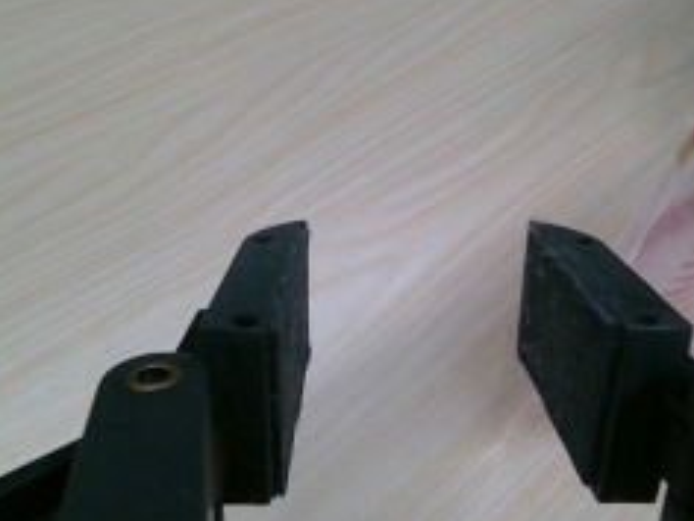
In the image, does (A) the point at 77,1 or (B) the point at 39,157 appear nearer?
(B) the point at 39,157

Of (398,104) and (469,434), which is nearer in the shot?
(469,434)

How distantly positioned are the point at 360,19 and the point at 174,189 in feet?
0.561

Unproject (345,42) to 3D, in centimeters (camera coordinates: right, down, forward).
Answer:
(0.0, -12.7, 37.5)

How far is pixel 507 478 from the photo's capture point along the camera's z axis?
0.224 m

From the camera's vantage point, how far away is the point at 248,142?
32.1 centimetres

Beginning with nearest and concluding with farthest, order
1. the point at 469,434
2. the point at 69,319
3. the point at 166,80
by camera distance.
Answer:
the point at 469,434, the point at 69,319, the point at 166,80

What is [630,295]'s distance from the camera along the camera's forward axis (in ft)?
0.277

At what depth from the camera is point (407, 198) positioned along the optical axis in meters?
0.304

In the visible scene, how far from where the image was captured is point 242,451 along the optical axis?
3.25 inches

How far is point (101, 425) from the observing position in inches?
2.58

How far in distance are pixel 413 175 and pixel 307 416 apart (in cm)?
13.5

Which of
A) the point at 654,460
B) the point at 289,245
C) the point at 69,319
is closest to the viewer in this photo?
the point at 654,460

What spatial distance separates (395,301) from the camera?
268 millimetres

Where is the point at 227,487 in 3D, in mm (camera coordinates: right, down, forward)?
(-16, 30, 84)

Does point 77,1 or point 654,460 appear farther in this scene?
point 77,1

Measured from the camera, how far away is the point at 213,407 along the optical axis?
8.0cm

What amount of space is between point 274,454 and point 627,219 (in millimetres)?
268

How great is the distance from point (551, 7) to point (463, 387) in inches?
11.32

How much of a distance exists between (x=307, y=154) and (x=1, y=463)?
0.184 m

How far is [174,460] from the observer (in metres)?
0.061

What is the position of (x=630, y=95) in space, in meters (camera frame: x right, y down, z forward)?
(0.164, -0.095, 0.363)

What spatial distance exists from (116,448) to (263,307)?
0.088 ft
